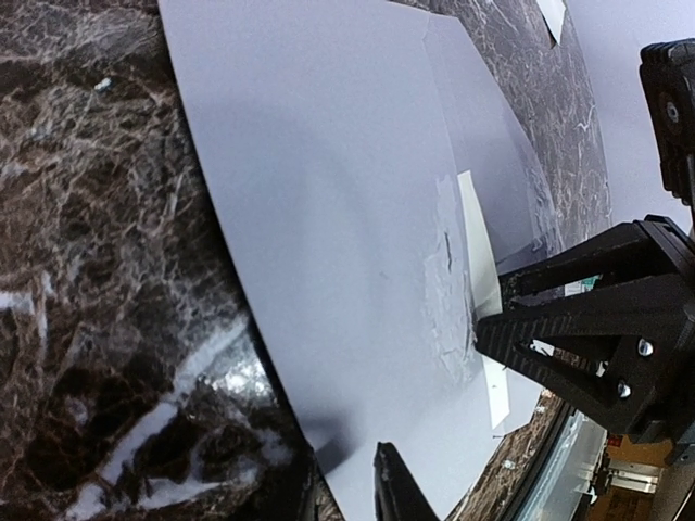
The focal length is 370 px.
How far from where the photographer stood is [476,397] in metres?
0.15

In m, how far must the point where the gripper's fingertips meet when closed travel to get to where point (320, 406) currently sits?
0.02

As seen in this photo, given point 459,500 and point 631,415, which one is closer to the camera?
point 631,415

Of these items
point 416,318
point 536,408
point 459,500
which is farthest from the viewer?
point 536,408

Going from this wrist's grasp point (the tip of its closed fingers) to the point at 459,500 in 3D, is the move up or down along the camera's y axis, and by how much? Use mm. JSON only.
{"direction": "down", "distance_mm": 70}

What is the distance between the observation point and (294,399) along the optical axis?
0.09 metres

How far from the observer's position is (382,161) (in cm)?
11.1

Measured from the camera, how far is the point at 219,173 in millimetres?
77

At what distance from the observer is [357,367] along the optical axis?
104 mm

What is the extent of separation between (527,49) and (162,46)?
10.22 inches

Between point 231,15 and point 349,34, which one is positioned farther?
point 349,34

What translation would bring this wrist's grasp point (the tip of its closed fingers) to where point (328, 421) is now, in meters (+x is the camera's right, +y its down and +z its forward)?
(-0.005, -0.010, 0.005)

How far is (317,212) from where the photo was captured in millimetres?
95

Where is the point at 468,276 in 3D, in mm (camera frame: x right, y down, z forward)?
(52, 6, 144)

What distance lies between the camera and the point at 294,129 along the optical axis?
9.0 cm

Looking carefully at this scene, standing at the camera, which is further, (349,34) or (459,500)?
(459,500)

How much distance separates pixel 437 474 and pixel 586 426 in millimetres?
438

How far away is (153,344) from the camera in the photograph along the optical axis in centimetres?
6.8

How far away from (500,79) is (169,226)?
0.19m

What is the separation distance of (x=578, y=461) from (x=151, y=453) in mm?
583

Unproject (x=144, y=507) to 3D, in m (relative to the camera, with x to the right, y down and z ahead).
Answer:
(-0.044, 0.056, 0.064)

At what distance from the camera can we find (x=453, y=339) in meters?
0.14

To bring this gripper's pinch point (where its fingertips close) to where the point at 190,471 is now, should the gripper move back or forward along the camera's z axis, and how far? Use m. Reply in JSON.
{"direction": "back", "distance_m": 0.020}

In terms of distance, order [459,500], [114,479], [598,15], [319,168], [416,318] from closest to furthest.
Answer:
[114,479], [319,168], [416,318], [459,500], [598,15]

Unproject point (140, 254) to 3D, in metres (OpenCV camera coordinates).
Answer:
(-0.039, -0.002, 0.066)

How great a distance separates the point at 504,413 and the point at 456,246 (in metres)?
0.11

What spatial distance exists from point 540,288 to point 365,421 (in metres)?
0.09
